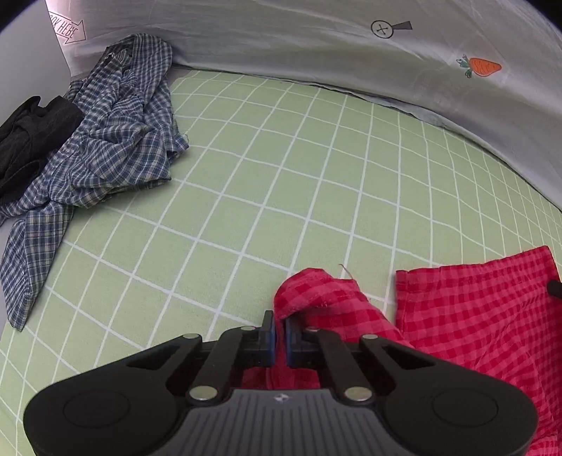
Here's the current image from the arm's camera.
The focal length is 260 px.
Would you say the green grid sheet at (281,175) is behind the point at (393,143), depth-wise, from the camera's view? no
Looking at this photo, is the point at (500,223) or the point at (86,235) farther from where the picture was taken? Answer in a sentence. From the camera's viewpoint, the farther of the point at (500,223) and the point at (86,235) is the point at (500,223).
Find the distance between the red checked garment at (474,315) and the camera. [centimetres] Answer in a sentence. The picture puts the red checked garment at (474,315) at a depth of 17.4 centimeters.
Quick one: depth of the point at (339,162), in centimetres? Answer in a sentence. The distance between the lens and the point at (339,162) is 23.8 centimeters.
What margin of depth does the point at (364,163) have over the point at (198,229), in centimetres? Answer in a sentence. Taking the point at (198,229) as the reference, the point at (364,163) is farther away by 4.3 centimeters.
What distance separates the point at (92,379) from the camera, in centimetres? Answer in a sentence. The distance between the camera and the point at (92,379) comes out to 5.4 centimeters.
